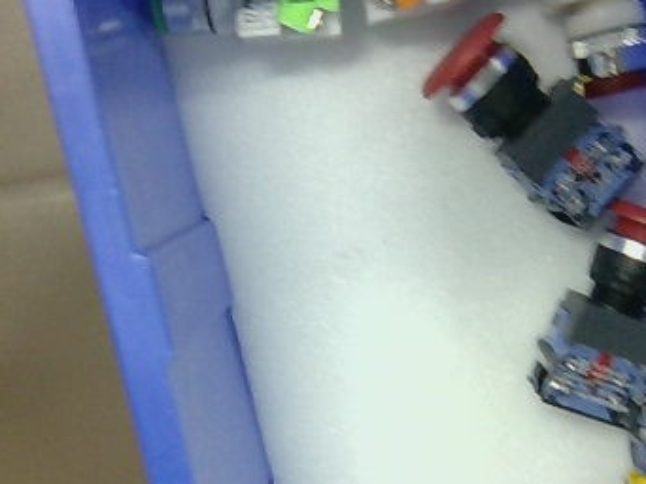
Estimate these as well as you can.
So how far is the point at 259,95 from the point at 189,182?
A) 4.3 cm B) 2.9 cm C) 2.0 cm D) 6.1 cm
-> A
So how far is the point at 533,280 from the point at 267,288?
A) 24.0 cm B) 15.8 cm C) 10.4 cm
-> C
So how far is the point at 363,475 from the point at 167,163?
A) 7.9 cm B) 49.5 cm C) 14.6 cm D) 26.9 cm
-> C
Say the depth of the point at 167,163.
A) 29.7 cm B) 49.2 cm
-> A
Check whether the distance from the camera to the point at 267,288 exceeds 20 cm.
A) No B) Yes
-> B
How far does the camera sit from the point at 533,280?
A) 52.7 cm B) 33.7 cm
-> B
